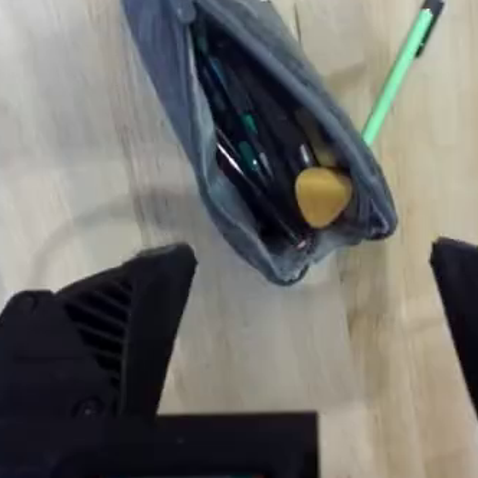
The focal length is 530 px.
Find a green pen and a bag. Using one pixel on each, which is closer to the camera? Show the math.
Green pen: pixel (434, 5), depth ≈ 38.7 cm
Bag: pixel (174, 12), depth ≈ 27.1 cm
Compare the depths: 27.1 < 38.7
Answer: bag
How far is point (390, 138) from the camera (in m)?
0.402
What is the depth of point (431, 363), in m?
0.439
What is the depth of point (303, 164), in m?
0.358
